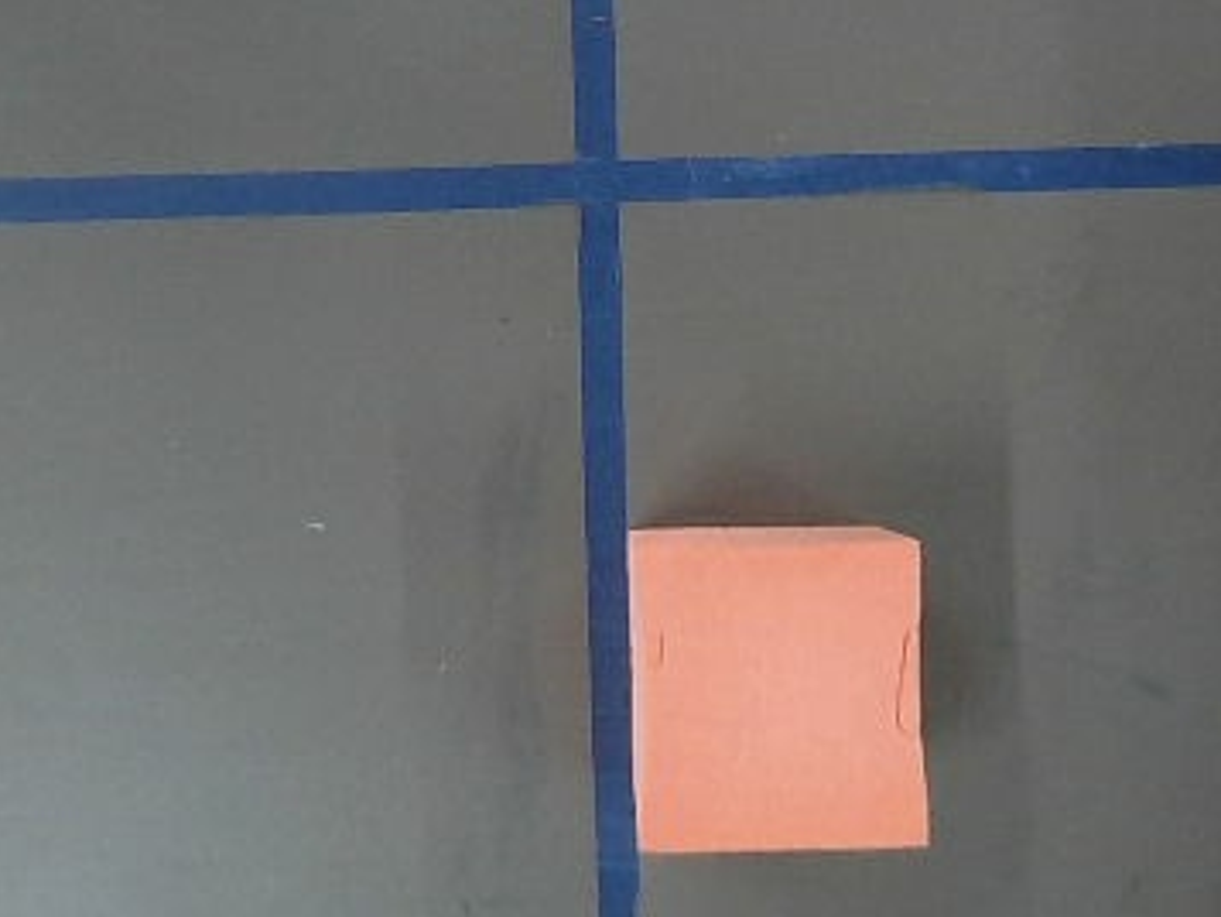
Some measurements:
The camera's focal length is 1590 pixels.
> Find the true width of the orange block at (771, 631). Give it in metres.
0.057 metres wide.
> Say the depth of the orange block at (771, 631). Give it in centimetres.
Its depth is about 32.0 centimetres.
